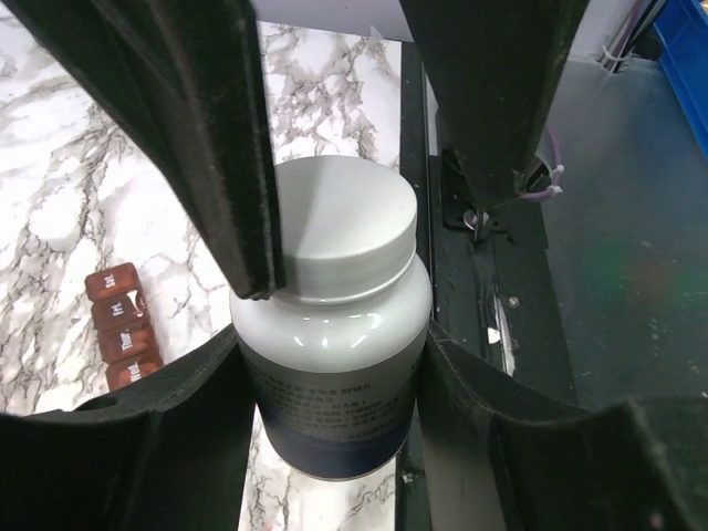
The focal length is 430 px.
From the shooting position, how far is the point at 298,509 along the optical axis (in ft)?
1.007

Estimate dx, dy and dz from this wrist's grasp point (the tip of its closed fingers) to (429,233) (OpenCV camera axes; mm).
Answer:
(83, -58, 309)

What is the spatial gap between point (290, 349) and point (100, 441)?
4.2cm

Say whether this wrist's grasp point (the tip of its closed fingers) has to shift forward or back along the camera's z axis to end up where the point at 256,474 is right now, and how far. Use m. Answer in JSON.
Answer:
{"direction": "forward", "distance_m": 0.167}

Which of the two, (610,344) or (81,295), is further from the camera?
(610,344)

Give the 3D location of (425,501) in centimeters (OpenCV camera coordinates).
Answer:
(5.1, 17.4, 32.3)

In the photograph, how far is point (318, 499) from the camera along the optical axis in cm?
31.2

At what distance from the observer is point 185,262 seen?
1.320 ft

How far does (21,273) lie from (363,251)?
0.420m

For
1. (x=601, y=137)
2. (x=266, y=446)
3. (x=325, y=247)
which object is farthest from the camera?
(x=601, y=137)

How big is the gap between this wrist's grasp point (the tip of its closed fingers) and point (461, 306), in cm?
28.5

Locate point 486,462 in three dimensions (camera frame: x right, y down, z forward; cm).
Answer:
(2.0, 2.9, 6.5)

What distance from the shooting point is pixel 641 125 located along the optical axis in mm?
595

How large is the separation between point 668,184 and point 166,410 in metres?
0.641

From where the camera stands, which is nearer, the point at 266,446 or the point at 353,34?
the point at 266,446

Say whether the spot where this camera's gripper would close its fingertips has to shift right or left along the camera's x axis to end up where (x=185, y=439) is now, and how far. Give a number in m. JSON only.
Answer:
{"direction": "left", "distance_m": 0.026}

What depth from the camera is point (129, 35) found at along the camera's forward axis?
2.13 inches

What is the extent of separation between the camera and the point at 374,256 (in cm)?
8.0

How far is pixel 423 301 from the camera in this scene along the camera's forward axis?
101 millimetres

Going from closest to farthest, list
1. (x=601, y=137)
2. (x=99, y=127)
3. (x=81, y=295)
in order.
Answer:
(x=81, y=295) → (x=99, y=127) → (x=601, y=137)

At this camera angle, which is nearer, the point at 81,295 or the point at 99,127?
the point at 81,295

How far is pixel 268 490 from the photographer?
31.1 centimetres

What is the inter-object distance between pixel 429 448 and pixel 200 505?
0.058m

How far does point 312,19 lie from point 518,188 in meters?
0.676

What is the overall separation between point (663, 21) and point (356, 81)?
0.510m

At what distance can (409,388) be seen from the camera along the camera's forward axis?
0.114 meters

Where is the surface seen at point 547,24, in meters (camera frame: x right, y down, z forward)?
(0.036, -0.047, 0.082)
